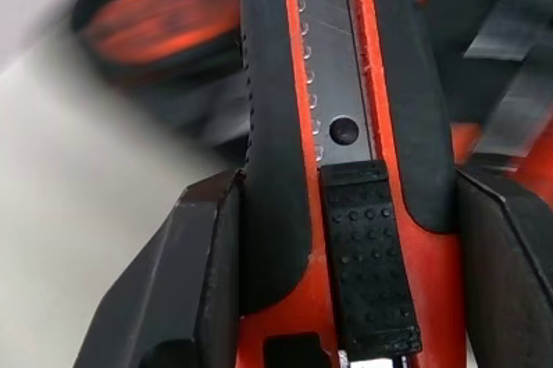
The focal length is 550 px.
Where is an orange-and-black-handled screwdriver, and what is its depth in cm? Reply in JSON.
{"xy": [353, 352], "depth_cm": 8.2}
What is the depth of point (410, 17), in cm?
10.5
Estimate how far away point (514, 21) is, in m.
0.23
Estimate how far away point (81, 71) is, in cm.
22.6
